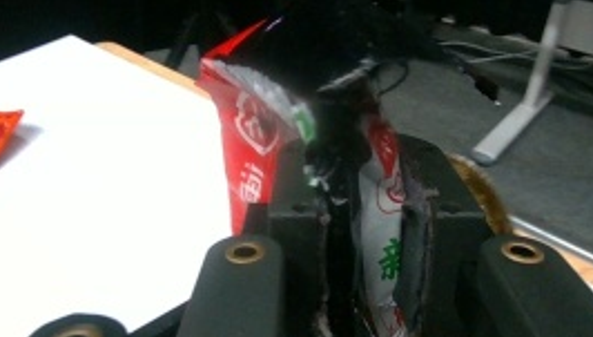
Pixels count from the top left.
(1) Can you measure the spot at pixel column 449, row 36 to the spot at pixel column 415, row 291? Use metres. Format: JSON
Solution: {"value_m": 2.153}
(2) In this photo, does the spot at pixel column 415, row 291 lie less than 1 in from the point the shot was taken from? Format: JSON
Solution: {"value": false}
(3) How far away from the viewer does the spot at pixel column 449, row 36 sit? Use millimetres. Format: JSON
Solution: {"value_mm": 2053}
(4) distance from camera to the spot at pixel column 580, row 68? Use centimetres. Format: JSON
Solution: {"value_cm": 182.0}
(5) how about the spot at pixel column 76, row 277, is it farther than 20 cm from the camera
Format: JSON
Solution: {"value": true}
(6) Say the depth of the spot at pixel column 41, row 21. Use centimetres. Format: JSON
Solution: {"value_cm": 125.9}
